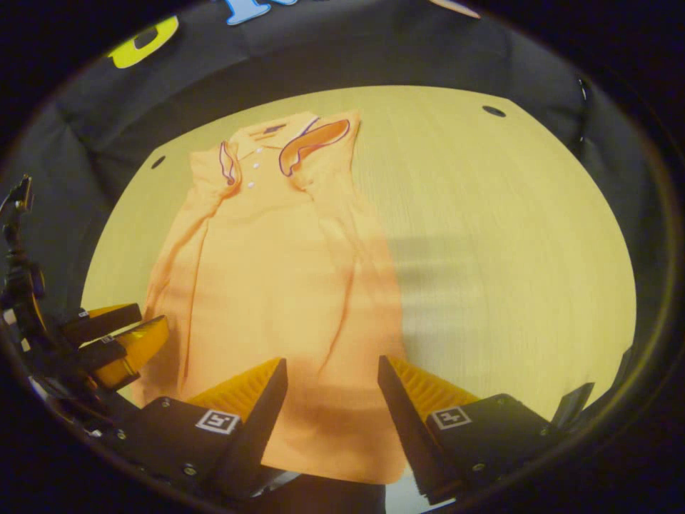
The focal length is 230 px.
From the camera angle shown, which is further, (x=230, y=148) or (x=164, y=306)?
(x=230, y=148)

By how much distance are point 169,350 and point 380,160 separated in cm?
35.3

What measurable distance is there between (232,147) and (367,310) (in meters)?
0.389

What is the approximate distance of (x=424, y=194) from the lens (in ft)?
0.722

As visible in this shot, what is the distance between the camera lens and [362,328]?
167mm

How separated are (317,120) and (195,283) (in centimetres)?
36.0

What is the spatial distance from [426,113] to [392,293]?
37.1 cm

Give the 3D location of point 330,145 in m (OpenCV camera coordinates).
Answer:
(-0.014, -0.169, 0.273)

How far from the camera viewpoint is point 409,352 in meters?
0.153

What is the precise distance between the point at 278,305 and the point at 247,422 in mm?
126

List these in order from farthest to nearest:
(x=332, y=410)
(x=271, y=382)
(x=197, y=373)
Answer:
(x=197, y=373), (x=332, y=410), (x=271, y=382)

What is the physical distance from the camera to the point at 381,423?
0.125 m

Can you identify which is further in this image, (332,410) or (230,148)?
(230,148)

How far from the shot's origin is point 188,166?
1.179 ft

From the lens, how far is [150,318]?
0.620 feet

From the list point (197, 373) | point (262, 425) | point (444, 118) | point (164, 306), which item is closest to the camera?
point (262, 425)

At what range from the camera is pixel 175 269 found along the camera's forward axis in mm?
220

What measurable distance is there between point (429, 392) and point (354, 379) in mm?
73

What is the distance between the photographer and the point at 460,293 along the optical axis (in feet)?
0.544

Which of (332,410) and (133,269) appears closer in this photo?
(332,410)

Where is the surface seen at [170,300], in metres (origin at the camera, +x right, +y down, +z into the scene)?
(-0.194, 0.054, 0.200)

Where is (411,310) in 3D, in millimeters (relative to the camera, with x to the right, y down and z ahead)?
(54, 47, 168)

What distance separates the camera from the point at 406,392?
93 mm
